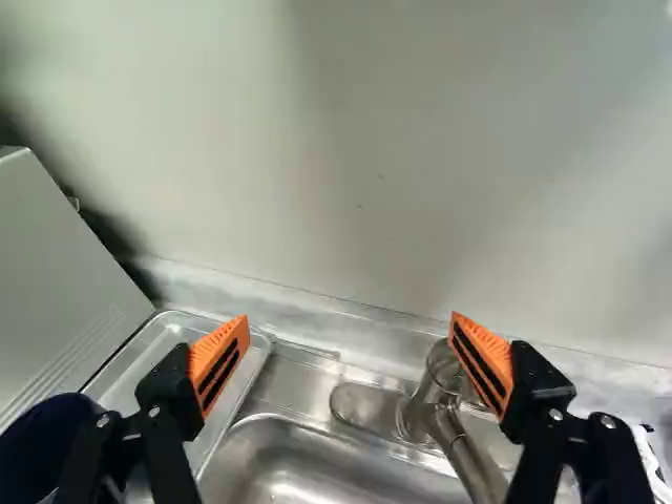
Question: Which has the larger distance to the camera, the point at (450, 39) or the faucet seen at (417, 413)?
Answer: The faucet seen at (417, 413)

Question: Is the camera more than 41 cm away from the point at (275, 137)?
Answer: Nope

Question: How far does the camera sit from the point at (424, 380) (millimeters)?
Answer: 261 mm

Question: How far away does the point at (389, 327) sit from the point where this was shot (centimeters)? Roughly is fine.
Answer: 37 cm

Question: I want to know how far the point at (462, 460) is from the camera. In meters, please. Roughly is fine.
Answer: 0.19 m

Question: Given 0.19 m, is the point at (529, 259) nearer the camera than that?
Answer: Nope

